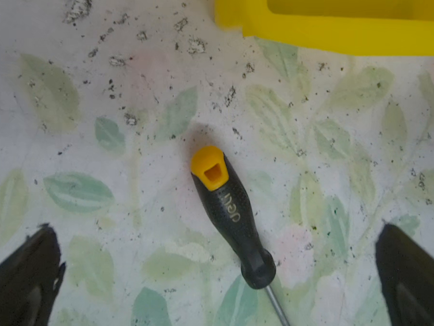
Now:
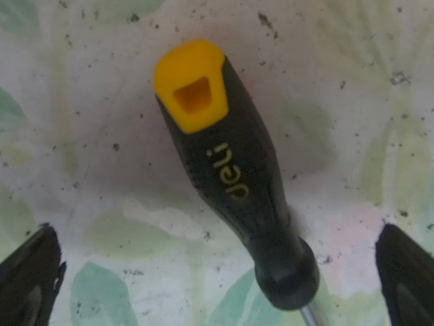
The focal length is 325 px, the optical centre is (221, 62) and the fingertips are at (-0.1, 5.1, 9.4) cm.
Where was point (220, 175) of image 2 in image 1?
[227, 209]
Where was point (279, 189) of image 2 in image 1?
[252, 216]
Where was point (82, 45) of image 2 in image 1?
[146, 154]
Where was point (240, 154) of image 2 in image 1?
[235, 198]
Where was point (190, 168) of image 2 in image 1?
[209, 210]
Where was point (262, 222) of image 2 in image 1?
[248, 234]
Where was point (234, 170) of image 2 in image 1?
[233, 206]
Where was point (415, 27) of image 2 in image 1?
[304, 127]
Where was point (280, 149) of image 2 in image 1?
[250, 197]
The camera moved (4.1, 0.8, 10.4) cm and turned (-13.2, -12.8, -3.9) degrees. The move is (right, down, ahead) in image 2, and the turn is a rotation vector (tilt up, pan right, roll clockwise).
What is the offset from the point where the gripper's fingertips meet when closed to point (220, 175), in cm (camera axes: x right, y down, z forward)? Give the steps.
Match in image 1: (227, 209)
Lens distortion: small
With the camera's turn undone = (227, 209) rotated by (13.2, 12.8, 3.9) degrees = (291, 131)
Shift in x = 291 − 220 = 71 px
Pixels from centre = 291 − 221 = 70 px
Depth = (focal length × move right − pixels from centre × move ahead) ÷ shift = (325 × 4.1 − 70 × 10.4) ÷ 71 = (1332.5 − 728) ÷ 71 = 604.5 ÷ 71 = 8.5 cm
Right of the camera ≈ 0.0 cm
Down from the camera ≈ 2.8 cm
From the fingertips = (right, down, depth) − fingertips = (0.0, 2.8, 8.5) − (-0.1, 5.1, 9.4) = (0.1, -2.3, -0.9) cm
Between the fingers? no
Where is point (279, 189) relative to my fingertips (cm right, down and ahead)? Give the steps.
Match in image 1: (252, 216)
Lens distortion: small, but non-square pixels can throw off triangulation
Depth by eye ≈ 9.4 cm
Right of the camera ≈ 1.7 cm
Down from the camera ≈ 3.4 cm
From the fingertips = (right, down, depth) − fingertips = (1.7, 3.4, 9.4) − (-0.1, 5.1, 9.4) = (1.8, -1.7, 0.0) cm
Between the fingers? maybe
